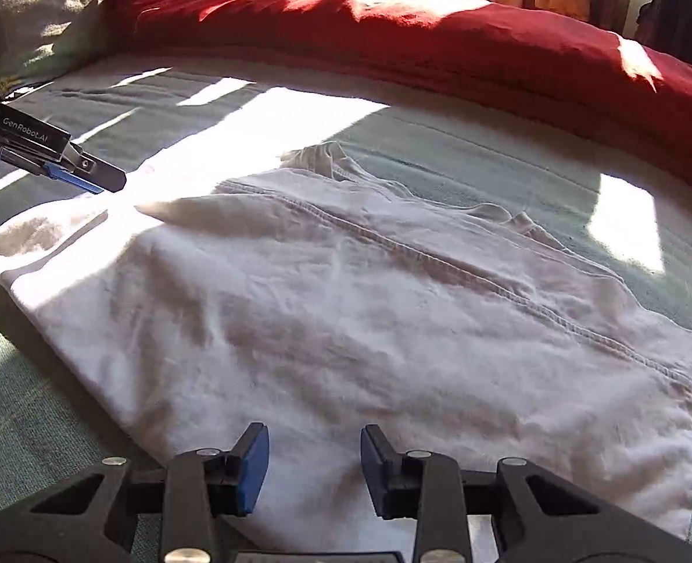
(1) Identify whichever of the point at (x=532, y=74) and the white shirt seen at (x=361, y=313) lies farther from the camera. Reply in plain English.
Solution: Measured from the camera, the farther of the point at (x=532, y=74) and the white shirt seen at (x=361, y=313) is the point at (x=532, y=74).
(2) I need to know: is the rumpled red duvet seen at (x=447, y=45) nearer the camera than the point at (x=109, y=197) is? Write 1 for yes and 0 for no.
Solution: 0
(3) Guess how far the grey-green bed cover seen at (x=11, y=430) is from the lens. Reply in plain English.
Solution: The estimated depth of the grey-green bed cover seen at (x=11, y=430) from the camera is 0.17 m.
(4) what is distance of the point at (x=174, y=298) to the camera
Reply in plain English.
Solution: The distance between the camera and the point at (x=174, y=298) comes out to 0.24 m.
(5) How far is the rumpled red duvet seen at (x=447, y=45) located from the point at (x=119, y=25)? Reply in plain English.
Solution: Straight-line distance, the rumpled red duvet seen at (x=447, y=45) to the point at (x=119, y=25): 0.89 m.
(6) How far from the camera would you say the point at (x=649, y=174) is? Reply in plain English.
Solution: Looking through the camera, the point at (x=649, y=174) is about 0.44 m away.
